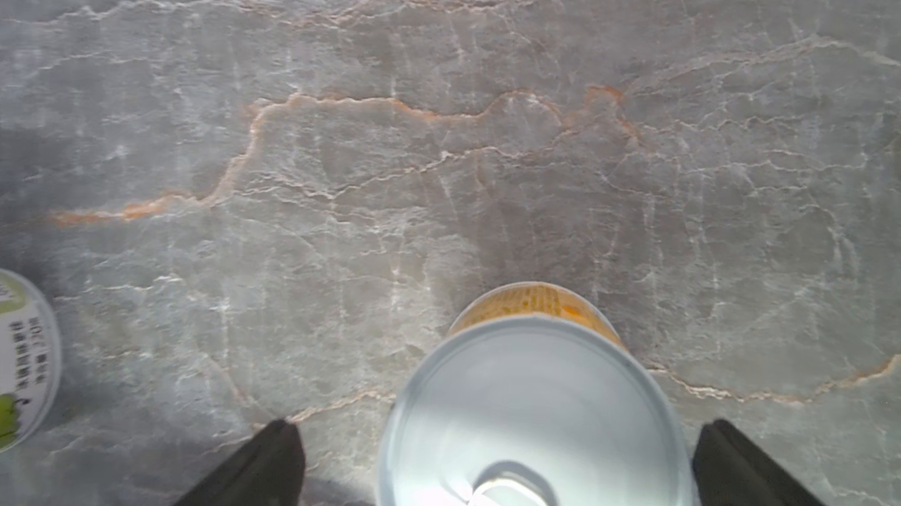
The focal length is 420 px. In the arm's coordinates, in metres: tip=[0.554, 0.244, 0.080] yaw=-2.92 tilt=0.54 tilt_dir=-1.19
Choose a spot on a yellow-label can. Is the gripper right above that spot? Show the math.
Yellow-label can: pixel (534, 453)
Going straight down, the gripper lands at: (498, 437)
Offset right in the picture ≈ 0.009 m
Offset up in the picture ≈ -0.003 m
Picture right, in the arm's axes = (cos(yaw), sin(yaw)) = (cos(-2.92), sin(-2.92)) = (-0.976, -0.220)
Picture up, in the arm's axes = (-sin(yaw), cos(yaw)) = (0.220, -0.976)
Move = offset right × picture right + offset up × picture up = 0.009 × (-0.976, -0.220) + (-0.003) × (0.220, -0.976) = (-0.009, 0.001) m
Target = tip + move = (0.554, 0.244) + (-0.009, 0.001) = (0.545, 0.245) m
Distance to move = √((-0.009)² + 0.001²) = 0.009 m
Lined up (within 0.02 m)? 0.009 < 0.02, so yes
